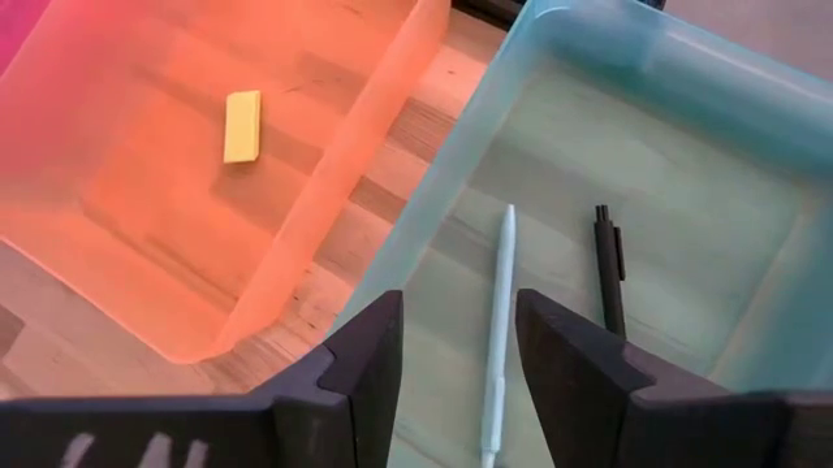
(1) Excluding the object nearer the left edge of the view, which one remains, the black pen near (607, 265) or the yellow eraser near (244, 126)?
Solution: the black pen
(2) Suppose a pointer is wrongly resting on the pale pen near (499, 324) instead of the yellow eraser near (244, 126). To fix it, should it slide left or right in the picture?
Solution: left
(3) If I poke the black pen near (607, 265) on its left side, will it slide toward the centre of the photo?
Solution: no
